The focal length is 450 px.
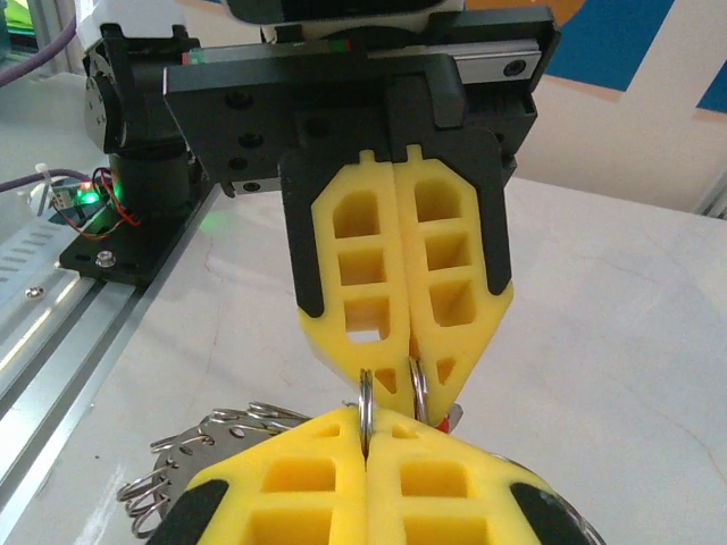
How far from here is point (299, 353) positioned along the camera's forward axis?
31.5 centimetres

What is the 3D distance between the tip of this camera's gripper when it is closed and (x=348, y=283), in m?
0.035

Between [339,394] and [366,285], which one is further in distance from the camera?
[339,394]

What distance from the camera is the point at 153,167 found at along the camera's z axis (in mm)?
356

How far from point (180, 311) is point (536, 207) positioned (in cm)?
45.0

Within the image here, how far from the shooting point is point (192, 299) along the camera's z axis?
336 millimetres

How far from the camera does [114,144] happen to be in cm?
33.3

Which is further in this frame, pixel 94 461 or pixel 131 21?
pixel 131 21

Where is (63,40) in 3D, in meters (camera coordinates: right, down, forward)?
(-0.214, -0.166, 0.317)

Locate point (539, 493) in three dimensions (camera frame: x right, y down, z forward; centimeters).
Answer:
(2.4, 3.0, 6.1)

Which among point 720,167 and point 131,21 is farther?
point 720,167

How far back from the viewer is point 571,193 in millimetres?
630

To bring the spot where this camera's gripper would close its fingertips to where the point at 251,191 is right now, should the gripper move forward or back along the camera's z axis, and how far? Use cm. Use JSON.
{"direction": "forward", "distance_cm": 5.4}

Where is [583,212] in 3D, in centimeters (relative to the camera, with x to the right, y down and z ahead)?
(29.4, -7.9, 58.7)

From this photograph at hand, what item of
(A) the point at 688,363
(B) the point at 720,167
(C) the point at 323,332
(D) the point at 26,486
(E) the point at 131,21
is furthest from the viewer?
(B) the point at 720,167

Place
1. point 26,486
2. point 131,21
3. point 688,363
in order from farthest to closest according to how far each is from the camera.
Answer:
point 688,363
point 131,21
point 26,486

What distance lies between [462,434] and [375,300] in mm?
220

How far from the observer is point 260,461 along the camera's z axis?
0.069 meters

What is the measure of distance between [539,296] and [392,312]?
1.179 feet

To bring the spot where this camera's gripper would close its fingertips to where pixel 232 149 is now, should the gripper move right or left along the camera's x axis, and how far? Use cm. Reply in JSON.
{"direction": "left", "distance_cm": 3.6}

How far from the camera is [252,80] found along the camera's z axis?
102mm

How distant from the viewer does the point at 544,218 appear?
55.4cm

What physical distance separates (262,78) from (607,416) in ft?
1.097

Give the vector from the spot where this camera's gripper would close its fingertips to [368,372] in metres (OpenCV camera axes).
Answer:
(0.000, -0.011, 0.005)

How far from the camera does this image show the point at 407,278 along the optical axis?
0.340 ft

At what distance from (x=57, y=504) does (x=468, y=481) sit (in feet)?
0.767
